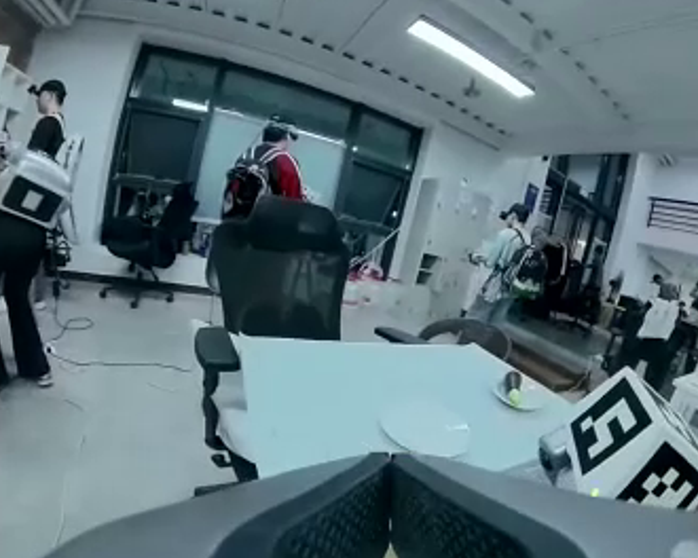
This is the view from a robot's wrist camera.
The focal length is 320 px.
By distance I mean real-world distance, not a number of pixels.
Q1. Distance of pixel column 428, row 125 relative to pixel column 261, row 421?
A1. 4.25 m

Q2. 2 m — is pixel column 428, row 125 closer than that to the camera? Answer yes or no.
A2. No

Q3. How far is pixel column 170, row 269 from where the picture was taken?
A3. 3.07 m

Q4. Tell me if pixel column 261, row 421 is nearer to the camera than 0.18 m. Answer yes or no.
A4. No

Q5. Tell me by how much pixel column 540, row 140 is farther from the camera than pixel column 314, row 354.
A5. 2.86 m

Q6. Which of the two, pixel column 481, row 335 or pixel column 407, row 98, is further from the camera?
A6. Pixel column 407, row 98

